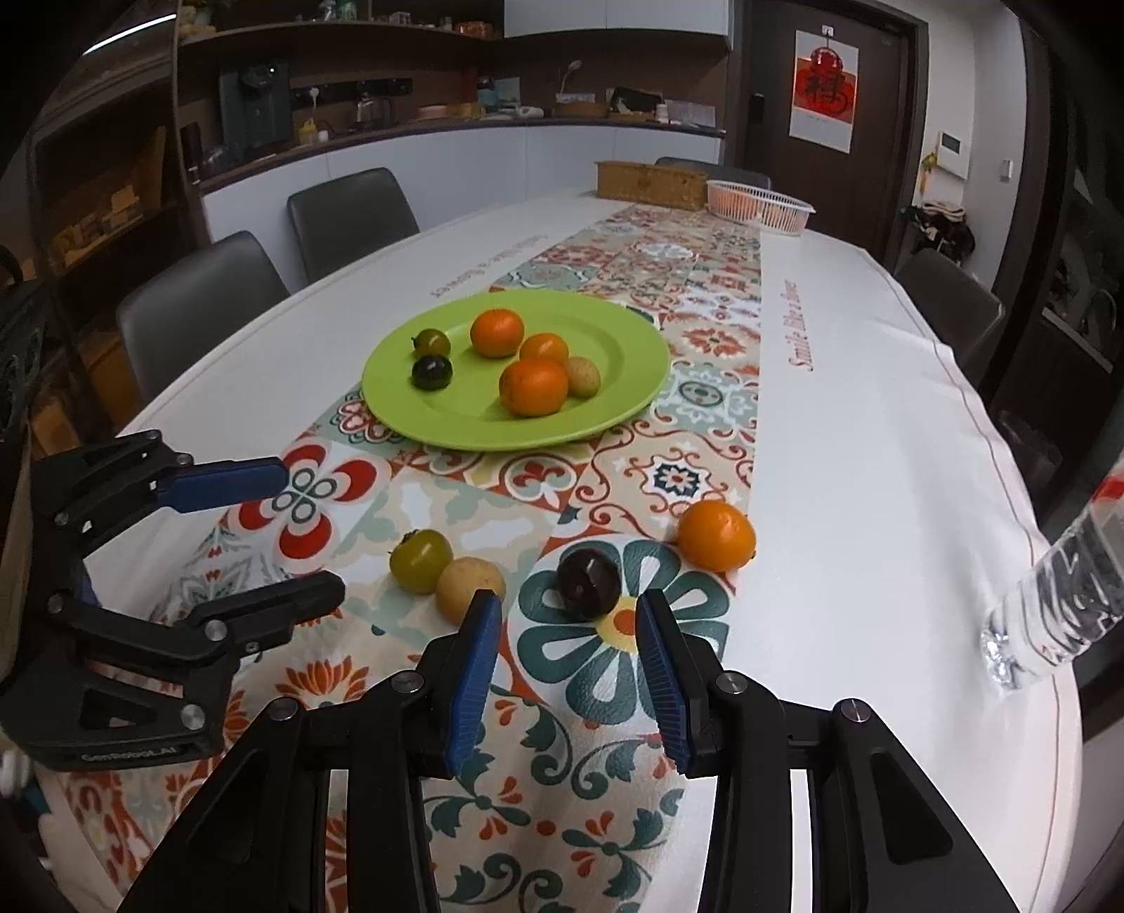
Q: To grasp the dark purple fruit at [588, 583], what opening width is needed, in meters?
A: 0.026 meters.
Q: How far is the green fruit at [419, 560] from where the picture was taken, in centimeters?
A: 17.1 centimeters.
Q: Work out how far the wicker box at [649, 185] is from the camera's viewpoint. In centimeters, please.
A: 81.5 centimeters.
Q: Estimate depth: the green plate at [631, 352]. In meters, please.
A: 0.301 meters.
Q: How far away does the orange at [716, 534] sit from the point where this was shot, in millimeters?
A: 180 millimeters.
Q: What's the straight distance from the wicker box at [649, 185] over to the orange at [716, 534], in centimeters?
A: 96.1 centimeters.
